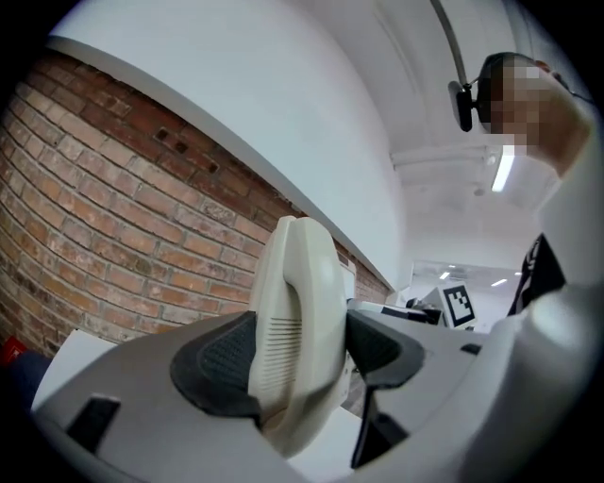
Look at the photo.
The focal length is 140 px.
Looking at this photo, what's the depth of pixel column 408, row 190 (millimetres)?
Roughly 2172 mm
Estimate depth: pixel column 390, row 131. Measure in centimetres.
Roughly 141.9 cm
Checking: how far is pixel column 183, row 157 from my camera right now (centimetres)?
Roughly 31.7 cm
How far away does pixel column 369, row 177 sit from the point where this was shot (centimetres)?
Roughly 93.1 cm
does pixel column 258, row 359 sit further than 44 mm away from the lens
Yep
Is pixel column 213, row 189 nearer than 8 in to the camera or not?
Nope
